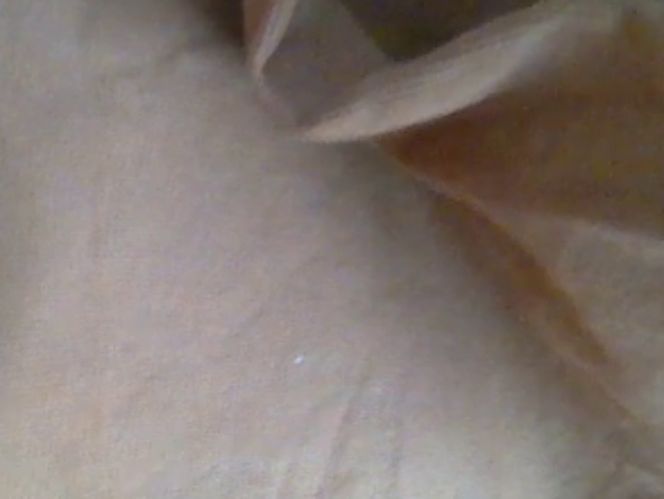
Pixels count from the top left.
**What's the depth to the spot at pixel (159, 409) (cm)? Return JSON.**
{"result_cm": 14}

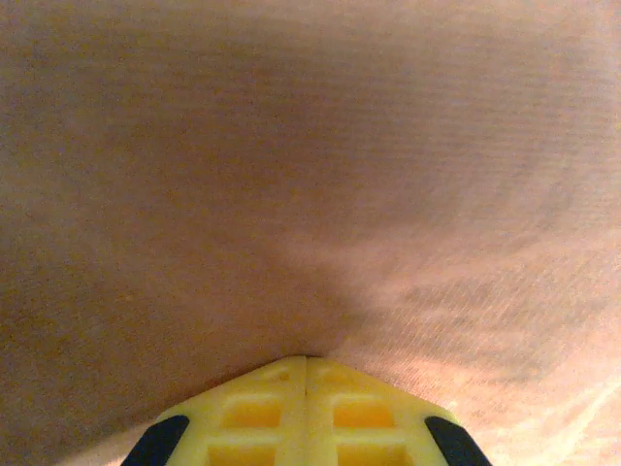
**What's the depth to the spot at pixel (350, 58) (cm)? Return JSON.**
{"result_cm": 6}

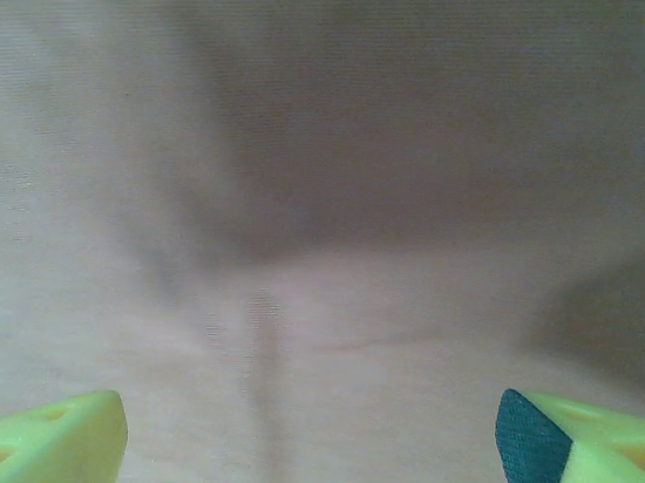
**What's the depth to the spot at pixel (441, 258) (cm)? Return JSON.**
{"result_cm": 13}

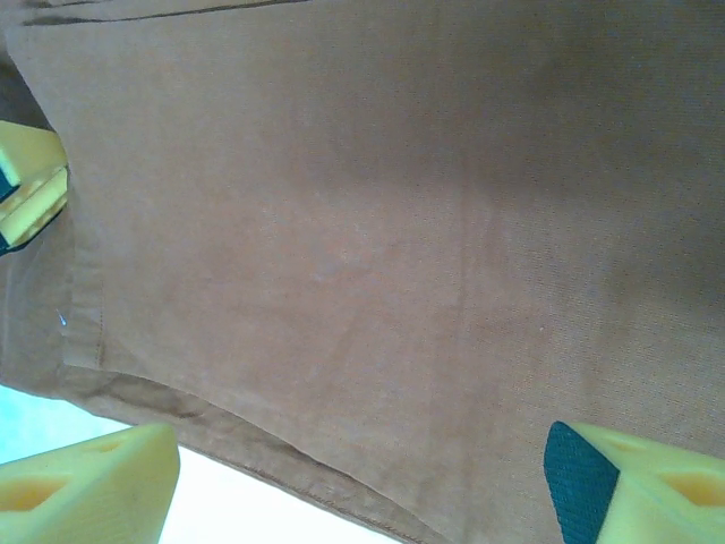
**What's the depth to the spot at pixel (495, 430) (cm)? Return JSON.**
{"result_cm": 18}

